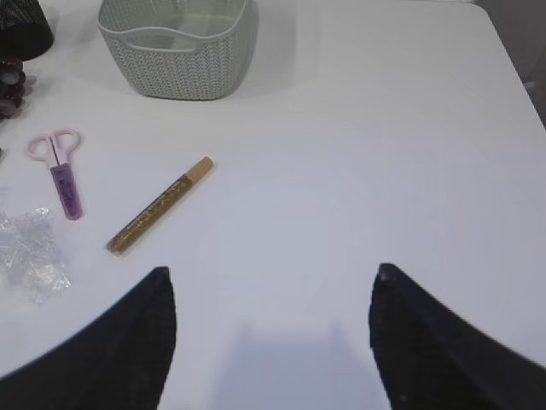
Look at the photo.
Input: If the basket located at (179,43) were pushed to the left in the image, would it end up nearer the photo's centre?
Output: No.
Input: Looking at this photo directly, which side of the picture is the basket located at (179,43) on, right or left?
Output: Left.
